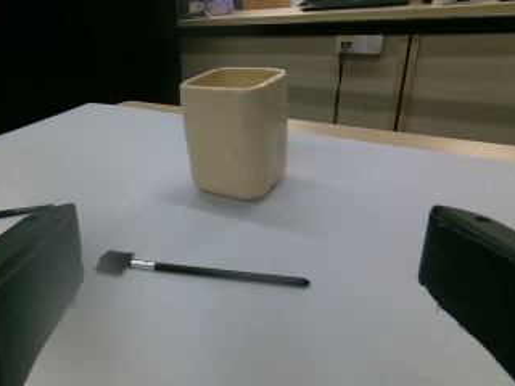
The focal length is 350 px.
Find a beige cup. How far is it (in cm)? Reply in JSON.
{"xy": [234, 98], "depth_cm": 28.5}
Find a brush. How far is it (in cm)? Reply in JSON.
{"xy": [118, 261], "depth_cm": 27.6}
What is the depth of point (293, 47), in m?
1.462
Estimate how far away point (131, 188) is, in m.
0.385
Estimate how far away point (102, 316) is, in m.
0.232
